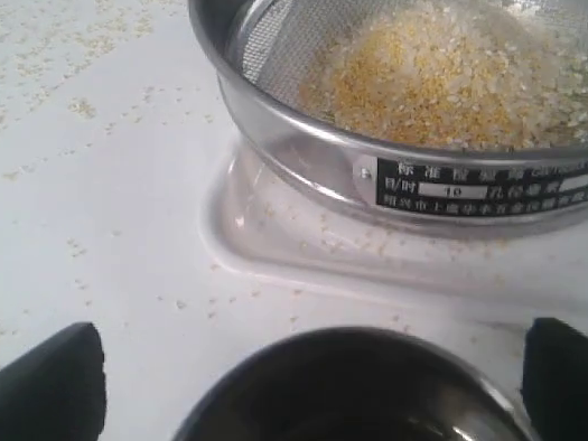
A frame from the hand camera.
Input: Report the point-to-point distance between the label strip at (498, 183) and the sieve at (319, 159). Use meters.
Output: 0.055
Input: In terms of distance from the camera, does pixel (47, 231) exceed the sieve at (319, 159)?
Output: yep
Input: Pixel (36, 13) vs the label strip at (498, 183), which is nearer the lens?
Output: label strip at (498, 183)
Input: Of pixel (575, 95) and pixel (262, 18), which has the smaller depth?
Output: pixel (575, 95)
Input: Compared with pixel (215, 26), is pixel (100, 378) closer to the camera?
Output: yep
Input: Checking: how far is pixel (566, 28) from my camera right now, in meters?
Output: 0.246
